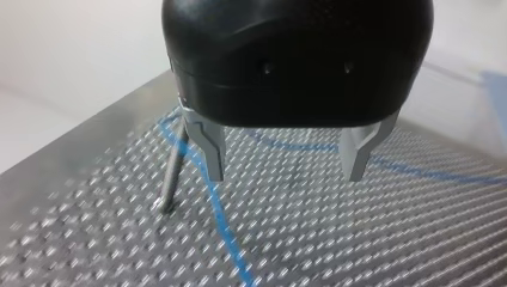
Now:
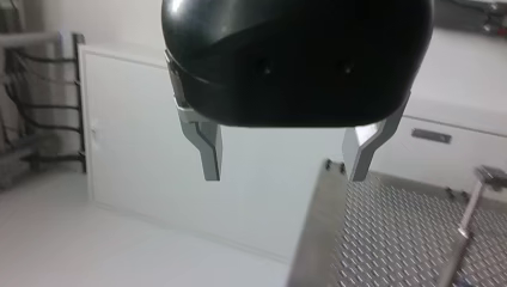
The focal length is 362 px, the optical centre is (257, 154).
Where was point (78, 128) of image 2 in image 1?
out of view
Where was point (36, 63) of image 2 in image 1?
out of view
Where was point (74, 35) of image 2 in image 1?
out of view
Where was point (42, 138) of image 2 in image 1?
out of view
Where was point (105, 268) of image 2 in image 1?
out of view
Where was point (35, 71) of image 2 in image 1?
out of view
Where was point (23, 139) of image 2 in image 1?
out of view
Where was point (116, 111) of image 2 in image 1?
out of view
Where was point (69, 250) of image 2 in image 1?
out of view
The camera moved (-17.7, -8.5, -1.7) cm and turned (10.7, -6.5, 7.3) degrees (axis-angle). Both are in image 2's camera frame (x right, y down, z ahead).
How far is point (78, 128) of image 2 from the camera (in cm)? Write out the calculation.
In image 1: out of view, so can't triangulate
Depth ≈ 178.3 cm
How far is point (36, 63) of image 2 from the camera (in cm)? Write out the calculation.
In image 1: out of view, so can't triangulate
Depth ≈ 166.4 cm
